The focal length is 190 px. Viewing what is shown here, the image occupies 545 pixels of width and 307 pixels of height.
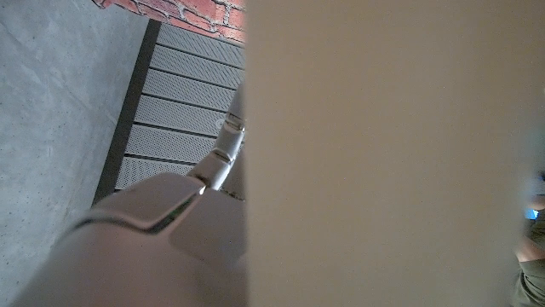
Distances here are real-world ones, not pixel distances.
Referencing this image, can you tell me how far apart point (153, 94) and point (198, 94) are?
0.278 meters

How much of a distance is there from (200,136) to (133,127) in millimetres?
385

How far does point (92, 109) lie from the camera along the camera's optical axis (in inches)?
35.54

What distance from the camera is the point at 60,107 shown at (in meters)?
0.727

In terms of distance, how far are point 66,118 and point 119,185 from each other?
42.1 centimetres

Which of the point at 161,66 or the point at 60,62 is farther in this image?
the point at 161,66

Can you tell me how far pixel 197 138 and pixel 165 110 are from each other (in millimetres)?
259

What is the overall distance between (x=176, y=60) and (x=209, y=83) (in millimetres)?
262

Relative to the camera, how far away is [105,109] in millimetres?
998

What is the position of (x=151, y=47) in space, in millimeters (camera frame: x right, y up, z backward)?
(-862, 718, -1305)

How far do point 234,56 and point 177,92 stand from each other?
1.751ft

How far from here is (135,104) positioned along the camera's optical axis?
3.915 ft

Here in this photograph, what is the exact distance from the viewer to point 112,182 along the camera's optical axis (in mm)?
1066

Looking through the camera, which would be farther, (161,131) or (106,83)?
(161,131)

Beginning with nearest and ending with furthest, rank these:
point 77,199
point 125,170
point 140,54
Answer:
point 77,199
point 125,170
point 140,54

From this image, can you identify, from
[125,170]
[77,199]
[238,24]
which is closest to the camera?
[238,24]

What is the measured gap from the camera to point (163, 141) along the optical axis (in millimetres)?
1207

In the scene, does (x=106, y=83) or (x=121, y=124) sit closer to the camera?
(x=106, y=83)

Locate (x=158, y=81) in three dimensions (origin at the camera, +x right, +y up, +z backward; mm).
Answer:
(-792, 490, -1278)

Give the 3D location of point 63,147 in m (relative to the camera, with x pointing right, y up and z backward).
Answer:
(-0.869, 0.049, -0.773)

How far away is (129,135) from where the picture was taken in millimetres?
1146

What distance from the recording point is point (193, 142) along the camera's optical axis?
1271 mm

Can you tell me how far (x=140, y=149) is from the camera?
3.781 feet
